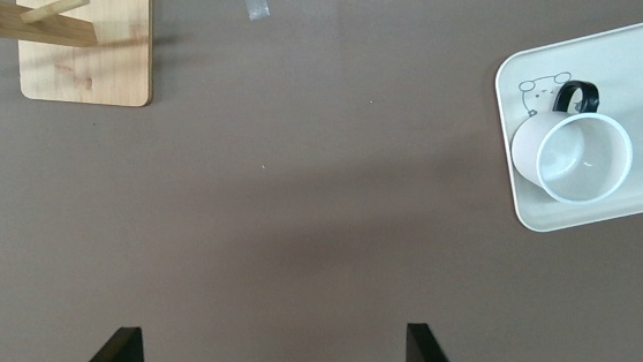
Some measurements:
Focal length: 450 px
quick one: in the image, would the cup go down or up to get to the tray at pixel <626, 60>?
=> up
I'm curious, is the cup narrower than 0.047 meters?
=> No.
Right or left: which way would the cup need to move to be horizontally centred in the frame?
=> left
